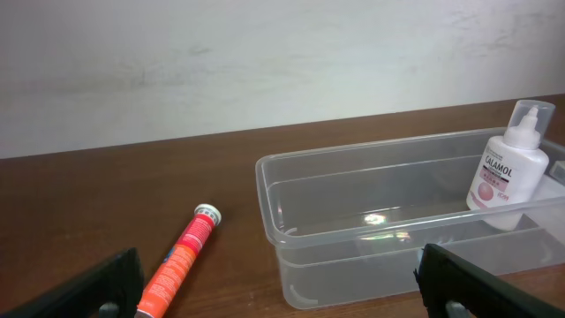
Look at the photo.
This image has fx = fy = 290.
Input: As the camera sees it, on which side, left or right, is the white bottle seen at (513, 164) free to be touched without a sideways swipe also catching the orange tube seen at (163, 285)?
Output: right
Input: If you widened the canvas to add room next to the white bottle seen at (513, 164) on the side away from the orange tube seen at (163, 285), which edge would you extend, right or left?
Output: right
